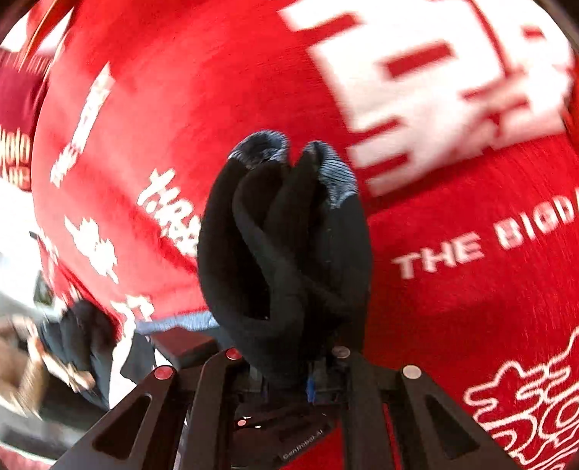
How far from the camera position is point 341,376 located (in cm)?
7.1

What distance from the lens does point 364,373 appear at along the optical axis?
0.210 feet

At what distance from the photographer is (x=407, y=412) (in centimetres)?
4.8

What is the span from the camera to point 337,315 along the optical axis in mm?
73

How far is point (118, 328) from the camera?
687 mm

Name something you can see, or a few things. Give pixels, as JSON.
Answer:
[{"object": "blanket", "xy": [463, 294]}, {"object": "pants", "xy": [287, 248]}, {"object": "blurred dark cloth", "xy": [80, 332]}]

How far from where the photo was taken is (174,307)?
46.2 centimetres

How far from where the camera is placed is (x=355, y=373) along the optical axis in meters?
0.065

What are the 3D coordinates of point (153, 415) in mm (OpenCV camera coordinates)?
(-38, 49, 42)

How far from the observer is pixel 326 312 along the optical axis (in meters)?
0.073
